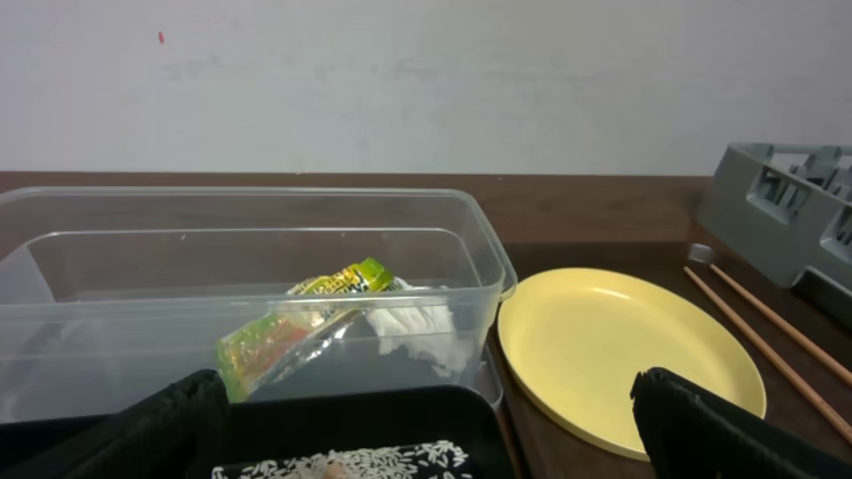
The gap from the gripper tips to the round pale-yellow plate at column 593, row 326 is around 298 millimetres.
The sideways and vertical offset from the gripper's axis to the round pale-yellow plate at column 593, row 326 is 136 millimetres to the right and 149 millimetres down.
